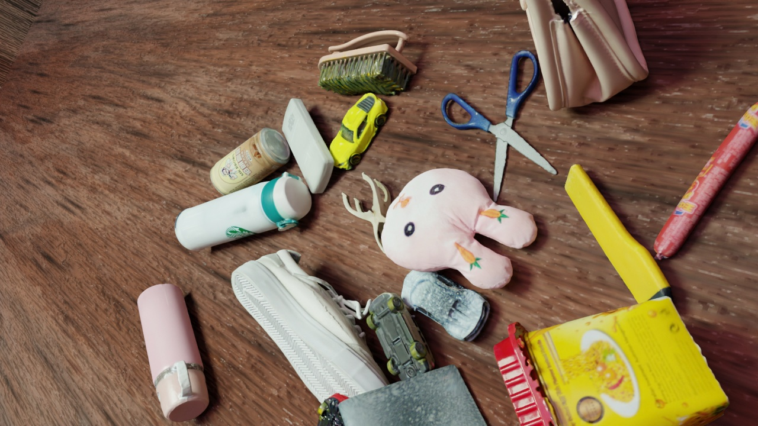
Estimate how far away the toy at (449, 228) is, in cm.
54.2
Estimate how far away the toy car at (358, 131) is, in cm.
69.6
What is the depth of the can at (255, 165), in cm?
79.3
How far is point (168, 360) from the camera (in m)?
0.717
